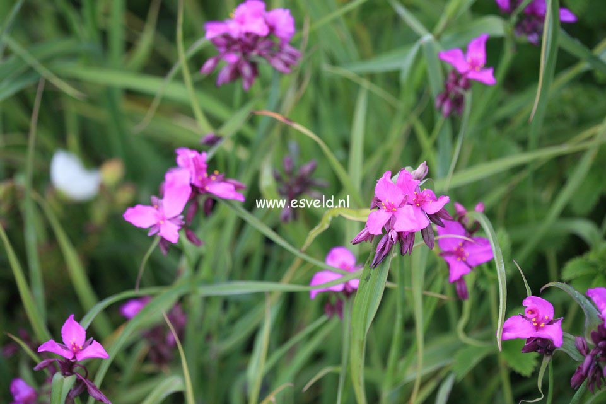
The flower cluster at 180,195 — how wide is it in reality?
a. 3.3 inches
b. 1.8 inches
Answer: b.
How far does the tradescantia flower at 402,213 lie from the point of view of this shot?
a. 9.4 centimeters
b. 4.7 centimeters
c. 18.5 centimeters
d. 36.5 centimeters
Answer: d.
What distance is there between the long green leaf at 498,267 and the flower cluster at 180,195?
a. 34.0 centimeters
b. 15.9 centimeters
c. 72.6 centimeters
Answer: b.
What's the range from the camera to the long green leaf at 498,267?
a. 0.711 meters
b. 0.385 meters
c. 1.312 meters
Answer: b.
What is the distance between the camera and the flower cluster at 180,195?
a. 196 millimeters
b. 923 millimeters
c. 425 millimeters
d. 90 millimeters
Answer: c.
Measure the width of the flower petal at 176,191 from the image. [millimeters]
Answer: 14 millimeters
